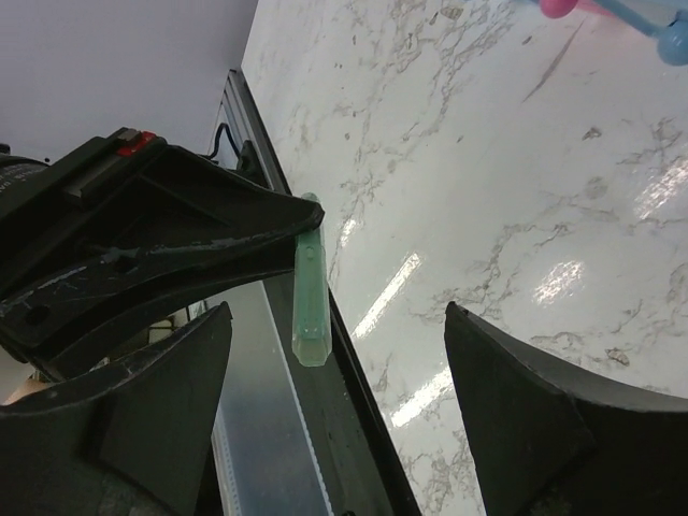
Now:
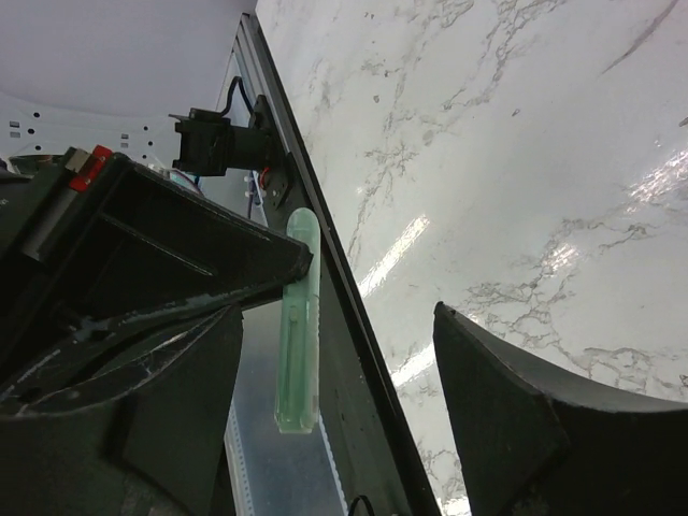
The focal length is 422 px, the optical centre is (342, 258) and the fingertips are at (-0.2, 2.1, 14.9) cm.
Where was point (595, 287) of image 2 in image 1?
[533, 282]
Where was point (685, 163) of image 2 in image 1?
[590, 169]
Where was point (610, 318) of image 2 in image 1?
[548, 307]
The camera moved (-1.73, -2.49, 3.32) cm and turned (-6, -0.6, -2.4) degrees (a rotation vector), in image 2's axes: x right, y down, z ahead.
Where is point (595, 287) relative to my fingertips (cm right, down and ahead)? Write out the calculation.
Match in image 1: (533, 282)
Lens distortion: small
Corrected for the turn = (533, 282) rotated by (6, 0.6, 2.4) degrees = (538, 246)
Disparity in x = 538 - 595 = -57 px
Pixels from centre = 538 - 342 = 196 px
Depth = (focal length * move right - pixels from centre * move ahead) / disparity = (422 * (-1.73) - 196 * 3.32) / (-57) = (-730.06 - 650.72) / (-57) = -1380.78 / (-57) = 24.2 cm
Right of the camera ~ 14.7 cm
Down from the camera ~ 1.7 cm
Offset = (right, down, depth) - fingertips = (14.7, 1.7, 24.2) - (-0.2, 2.1, 14.9) = (14.9, -0.4, 9.3) cm
Would the fingertips close on that exact spot? no
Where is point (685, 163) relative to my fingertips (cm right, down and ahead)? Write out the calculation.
Match in image 1: (590, 169)
Lens distortion: small
Corrected for the turn = (590, 169) rotated by (6, 0.6, 2.4) degrees = (607, 132)
Disparity in x = 607 - 685 = -78 px
Pixels from centre = 607 - 342 = 265 px
Depth = (focal length * move right - pixels from centre * move ahead) / disparity = (422 * (-1.73) - 265 * 3.32) / (-78) = (-730.06 - 879.8) / (-78) = -1609.86 / (-78) = 20.6 cm
Right of the camera ~ 17.0 cm
Down from the camera ~ -4.7 cm
Offset = (right, down, depth) - fingertips = (17.0, -4.7, 20.6) - (-0.2, 2.1, 14.9) = (17.2, -6.8, 5.7) cm
Would the fingertips close on that exact spot? no
